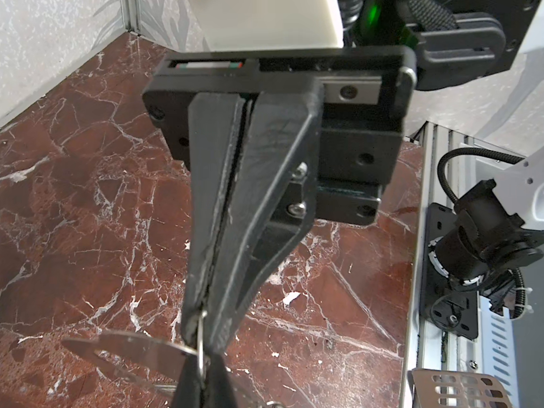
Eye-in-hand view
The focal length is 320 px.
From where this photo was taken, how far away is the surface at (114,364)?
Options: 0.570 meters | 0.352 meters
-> 0.352 meters
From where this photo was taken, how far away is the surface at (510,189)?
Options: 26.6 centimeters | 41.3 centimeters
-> 41.3 centimeters
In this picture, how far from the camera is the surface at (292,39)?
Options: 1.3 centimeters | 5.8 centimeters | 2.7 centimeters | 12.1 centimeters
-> 12.1 centimeters
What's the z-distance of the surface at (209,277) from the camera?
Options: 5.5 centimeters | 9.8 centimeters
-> 9.8 centimeters
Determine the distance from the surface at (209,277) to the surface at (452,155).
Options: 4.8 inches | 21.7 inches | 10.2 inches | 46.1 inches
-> 21.7 inches
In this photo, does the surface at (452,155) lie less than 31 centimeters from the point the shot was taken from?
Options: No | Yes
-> No
